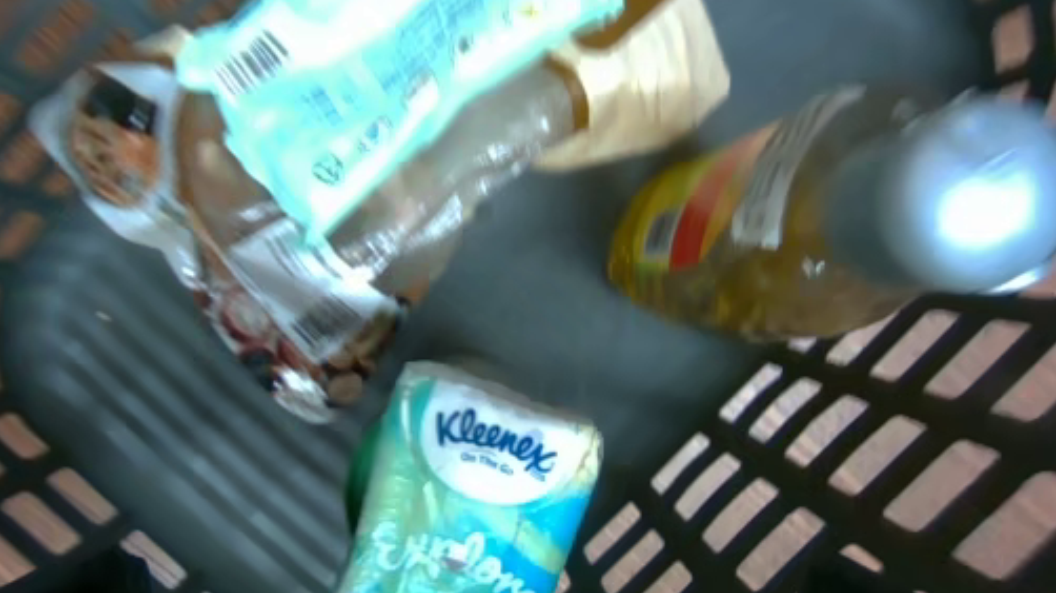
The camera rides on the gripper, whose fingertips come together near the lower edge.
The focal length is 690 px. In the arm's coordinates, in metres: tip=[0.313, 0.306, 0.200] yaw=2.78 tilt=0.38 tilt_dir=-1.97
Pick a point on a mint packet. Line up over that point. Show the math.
Mint packet: pixel (362, 47)
Spot straight below the gripper: (456, 463)
Offset right in the picture ≈ -0.031 m
Offset up in the picture ≈ 0.116 m
Picture right, in the arm's axes = (cos(yaw), sin(yaw)) = (cos(2.78), sin(2.78)) = (-0.935, 0.354)
Picture up, in the arm's axes = (-sin(yaw), cos(yaw)) = (-0.354, -0.935)
Move = offset right · picture right + offset up · picture up = -0.031 · (-0.935, 0.354) + 0.116 · (-0.354, -0.935) = (-0.012, -0.119) m
New position = tip + move = (0.313, 0.306) + (-0.012, -0.119) = (0.301, 0.187) m
Length of the move = √((-0.012)² + (-0.119)²) = 0.120 m
Lined up already (within 0.02 m)? 0.120 ≥ 0.02, so no
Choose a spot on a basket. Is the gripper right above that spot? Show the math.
Basket: pixel (34, 425)
Spot straight below the gripper: (456, 463)
Offset right in the picture ≈ -0.160 m
Offset up in the picture ≈ -0.012 m (measured in the arm's xy plane; from this camera angle, the point appears above the landing spot)
Picture right, in the arm's axes = (cos(yaw), sin(yaw)) = (cos(2.78), sin(2.78)) = (-0.935, 0.354)
Picture up, in the arm's axes = (-sin(yaw), cos(yaw)) = (-0.354, -0.935)
Move = offset right · picture right + offset up · picture up = -0.160 · (-0.935, 0.354) + (-0.012) · (-0.354, -0.935) = (0.154, -0.045) m
New position = tip + move = (0.313, 0.306) + (0.154, -0.045) = (0.467, 0.261) m
Length of the move = √(0.154² + (-0.045)²) = 0.160 m
Lined up (within 0.02 m)? 0.160 ≥ 0.02, so no
